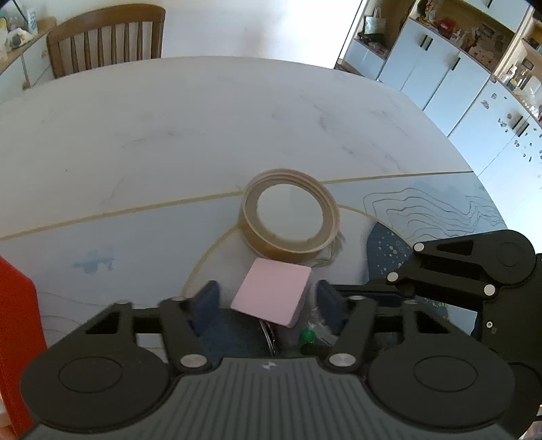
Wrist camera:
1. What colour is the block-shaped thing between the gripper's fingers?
Pink
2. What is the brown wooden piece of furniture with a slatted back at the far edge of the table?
Chair
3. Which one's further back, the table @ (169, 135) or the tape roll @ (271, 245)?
the table
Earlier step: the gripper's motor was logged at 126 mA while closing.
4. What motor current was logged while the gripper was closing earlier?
It was 126 mA.
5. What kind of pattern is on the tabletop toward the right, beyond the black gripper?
It has thin, wavy dark lines that look like wood grain or ripples.
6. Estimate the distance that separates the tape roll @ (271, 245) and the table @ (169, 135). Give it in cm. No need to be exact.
16 cm
